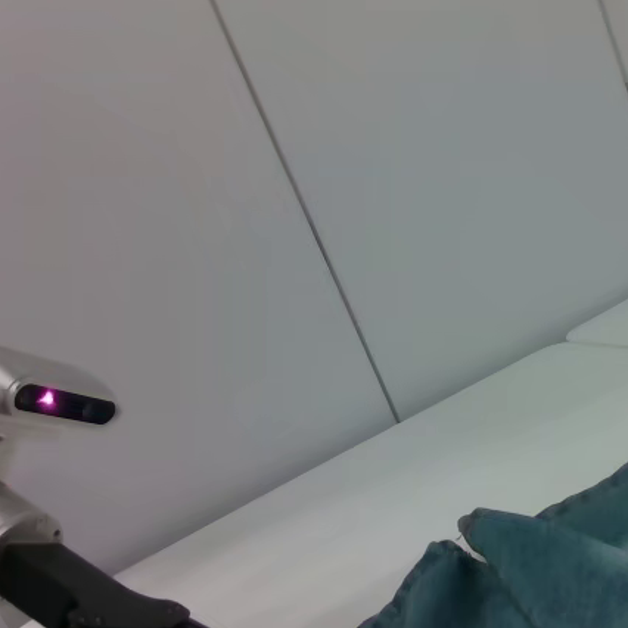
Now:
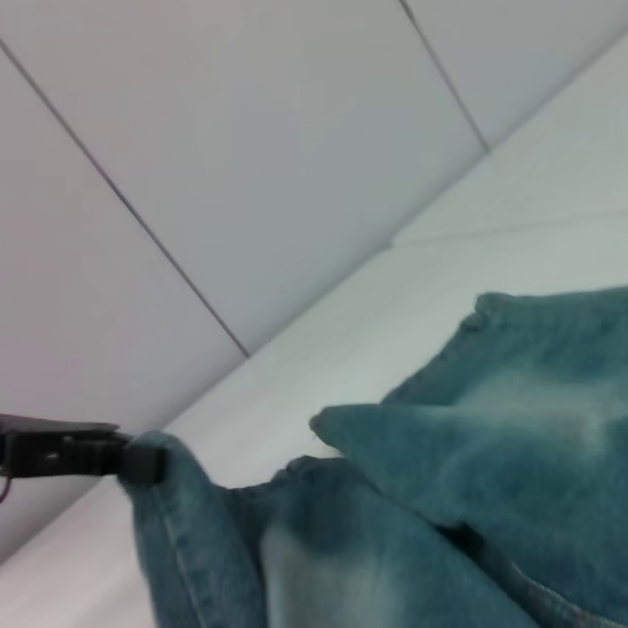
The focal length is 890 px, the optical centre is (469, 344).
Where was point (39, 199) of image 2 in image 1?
[242, 229]
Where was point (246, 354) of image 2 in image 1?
[397, 418]
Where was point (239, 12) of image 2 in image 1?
[470, 85]
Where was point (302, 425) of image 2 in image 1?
[448, 516]
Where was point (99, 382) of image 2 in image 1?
[253, 417]
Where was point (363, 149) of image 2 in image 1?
[557, 239]
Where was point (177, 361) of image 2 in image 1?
[330, 412]
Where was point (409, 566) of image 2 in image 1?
out of view
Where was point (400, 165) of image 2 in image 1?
[590, 262]
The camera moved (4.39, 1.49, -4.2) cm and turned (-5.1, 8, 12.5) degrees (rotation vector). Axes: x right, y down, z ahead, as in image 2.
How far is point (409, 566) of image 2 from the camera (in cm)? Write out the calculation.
Same point in image 1: out of view, so can't triangulate
Depth by eye ≈ 41.1 cm
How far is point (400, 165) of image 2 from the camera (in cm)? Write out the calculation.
Same point in image 1: (590, 262)
Lens distortion: small
Corrected for the turn = (590, 262) rotated by (5.1, -8, -12.5) degrees = (437, 172)
Parallax in x = 437 - 400 = 37 px
Pixels from centre = 437 - 469 = -32 px
Depth = (focal length * move right - pixels from centre * move ahead) / parallax = (890 * 4.39 - (-32) * (-4.2)) / 37 = (3907.1 - 134.4) / 37 = 3772.7 / 37 = 102.0 cm
